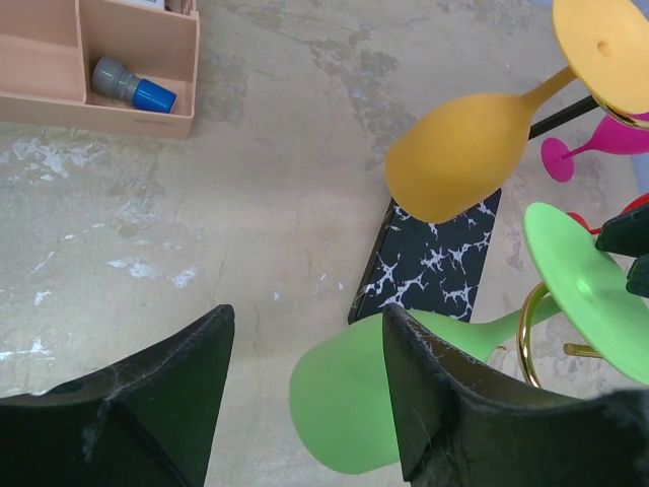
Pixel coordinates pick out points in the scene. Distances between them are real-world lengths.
The estimated distance from the spot at (291, 305) to the spot at (215, 123) is 19.8 cm.
The estimated distance from the spot at (486, 239) to the spot at (337, 325) is 22.6 cm.
The estimated distance from the spot at (17, 131) to the spot at (522, 22) is 73.2 cm.
In this image, the depth of the spot at (337, 325) is roughly 40.7 cm.
In this image, the depth of the spot at (430, 256) is roughly 45.0 cm.
The spot at (522, 22) lies at roughly 65.9 cm from the camera.
From the lens, the spot at (215, 123) is about 39.4 cm away.
In camera coordinates, the spot at (17, 131) has a depth of 32.1 cm.
